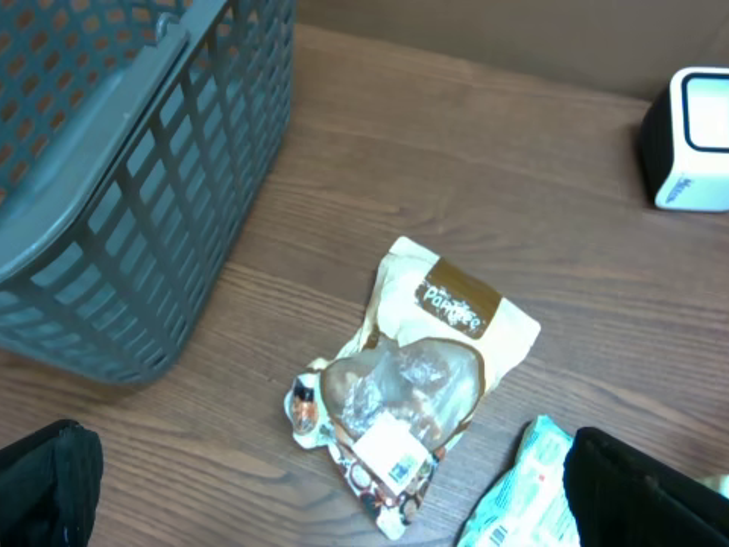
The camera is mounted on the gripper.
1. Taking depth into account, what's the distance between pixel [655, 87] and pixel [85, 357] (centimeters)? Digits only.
67.0
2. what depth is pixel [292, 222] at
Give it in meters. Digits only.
0.513
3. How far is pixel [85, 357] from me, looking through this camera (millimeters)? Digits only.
301
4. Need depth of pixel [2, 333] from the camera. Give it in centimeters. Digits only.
23.6
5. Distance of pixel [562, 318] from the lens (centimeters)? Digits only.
47.7
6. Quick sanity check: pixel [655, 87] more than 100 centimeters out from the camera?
no
